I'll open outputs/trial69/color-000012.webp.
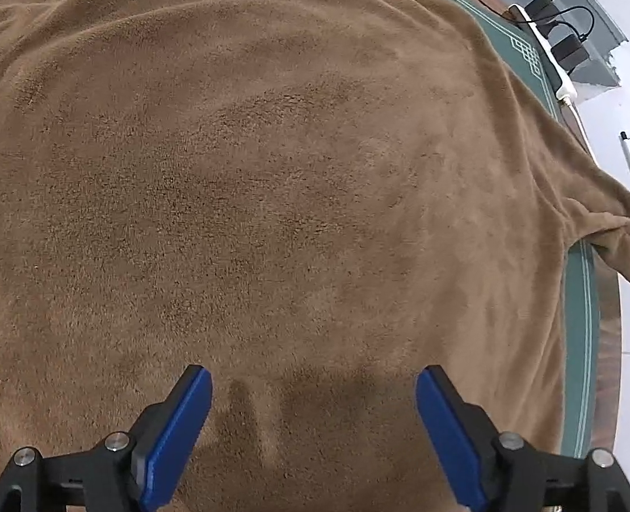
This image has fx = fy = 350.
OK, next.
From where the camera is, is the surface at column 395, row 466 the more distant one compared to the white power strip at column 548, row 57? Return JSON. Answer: {"value": false}
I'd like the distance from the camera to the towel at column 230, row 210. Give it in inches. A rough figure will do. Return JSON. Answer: {"value_in": 7}
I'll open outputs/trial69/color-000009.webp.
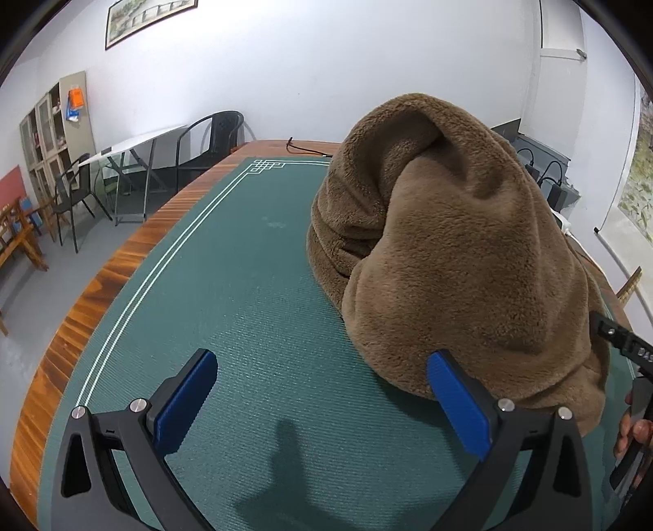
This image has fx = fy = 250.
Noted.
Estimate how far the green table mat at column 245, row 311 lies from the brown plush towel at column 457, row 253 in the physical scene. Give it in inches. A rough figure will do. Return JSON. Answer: {"value_in": 7}
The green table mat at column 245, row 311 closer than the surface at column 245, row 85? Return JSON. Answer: {"value": true}
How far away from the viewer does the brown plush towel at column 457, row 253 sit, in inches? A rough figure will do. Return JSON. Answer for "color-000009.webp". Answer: {"value_in": 4}
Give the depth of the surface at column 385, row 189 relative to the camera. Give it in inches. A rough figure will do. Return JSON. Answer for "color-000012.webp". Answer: {"value_in": 9}
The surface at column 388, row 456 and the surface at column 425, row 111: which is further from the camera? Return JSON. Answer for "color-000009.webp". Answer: {"value": "surface at column 388, row 456"}
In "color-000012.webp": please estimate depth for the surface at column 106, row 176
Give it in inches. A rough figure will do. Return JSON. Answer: {"value_in": 6}
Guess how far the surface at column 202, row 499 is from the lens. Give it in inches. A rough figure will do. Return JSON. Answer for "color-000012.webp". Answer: {"value_in": 5}
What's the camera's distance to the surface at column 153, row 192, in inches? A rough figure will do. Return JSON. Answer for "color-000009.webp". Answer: {"value_in": 75}
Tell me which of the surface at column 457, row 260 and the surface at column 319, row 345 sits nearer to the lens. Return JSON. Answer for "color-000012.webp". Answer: {"value": "surface at column 319, row 345"}
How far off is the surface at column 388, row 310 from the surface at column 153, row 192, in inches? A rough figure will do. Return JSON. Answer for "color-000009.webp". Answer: {"value_in": 102}
